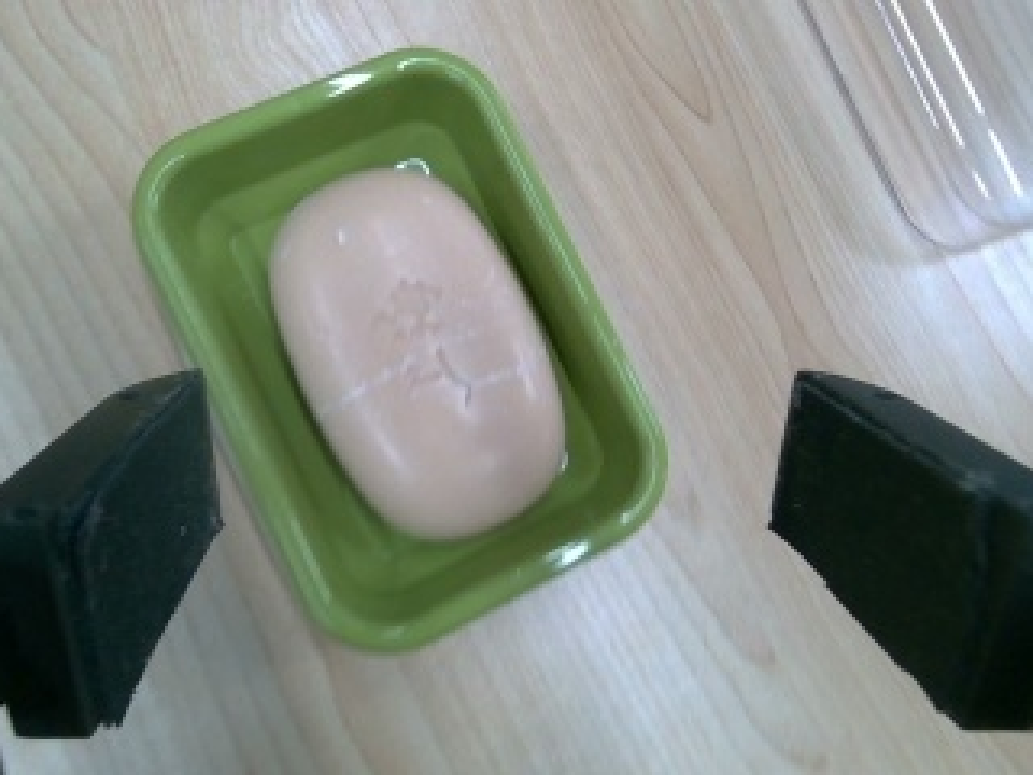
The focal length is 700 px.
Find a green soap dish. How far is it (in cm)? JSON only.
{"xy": [408, 111], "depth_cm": 18.2}
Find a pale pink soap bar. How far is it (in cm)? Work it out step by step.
Location: (414, 340)
Endpoints: (332, 183), (501, 521)
Apparent size = √((501 − 332)² + (521 − 183)²) = 378 px
Actual size ≈ 8.9 cm
Depth = focal length × actual size / apparent size = 700 × 8.9 / 378 = 16.5 cm
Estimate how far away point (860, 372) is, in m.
0.211
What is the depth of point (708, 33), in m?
0.218
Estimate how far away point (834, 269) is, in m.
0.214
